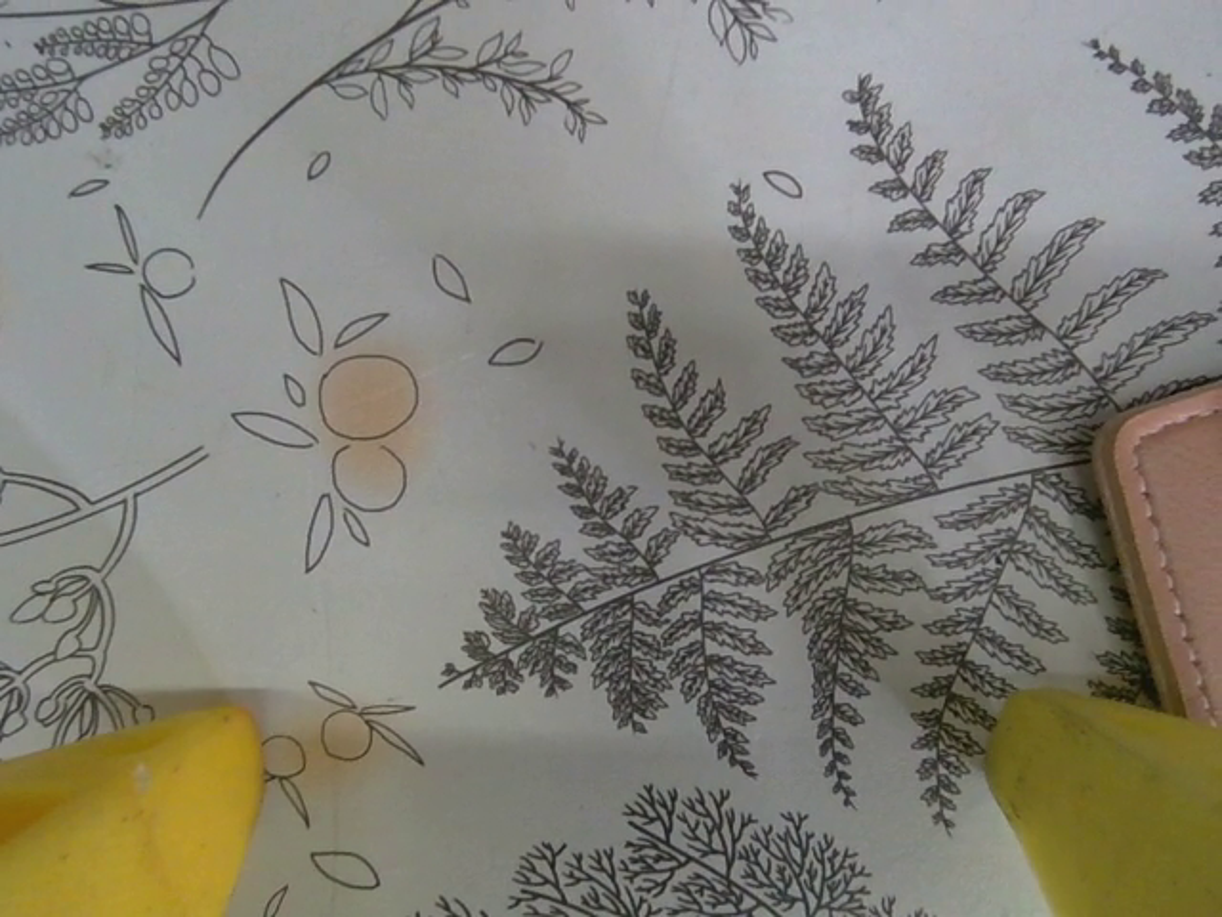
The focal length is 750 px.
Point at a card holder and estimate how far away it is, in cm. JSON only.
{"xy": [1159, 449], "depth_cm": 8.5}
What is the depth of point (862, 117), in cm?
9.1
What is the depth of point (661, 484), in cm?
9.3
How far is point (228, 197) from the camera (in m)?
0.094
